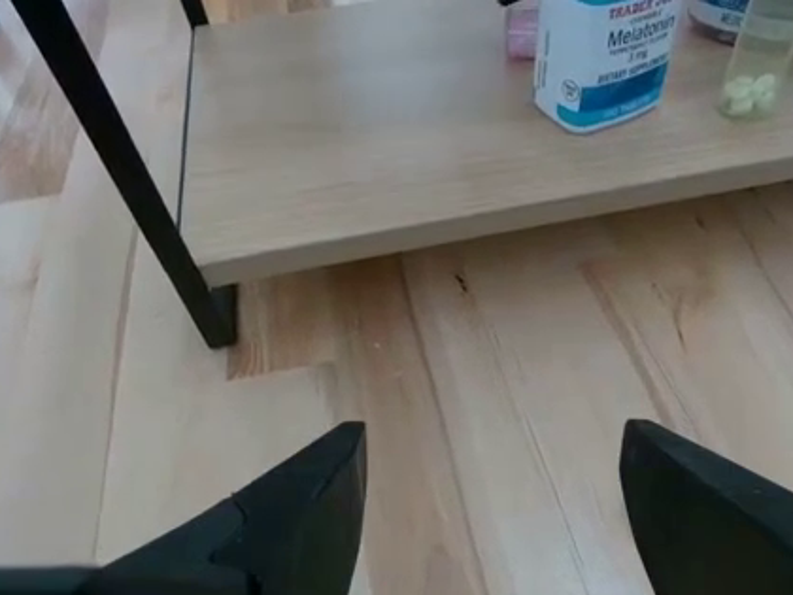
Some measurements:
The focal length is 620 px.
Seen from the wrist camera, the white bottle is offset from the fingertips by 4.8 centimetres right.
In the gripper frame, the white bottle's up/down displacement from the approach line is 8.1 centimetres up.
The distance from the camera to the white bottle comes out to 22.7 centimetres.
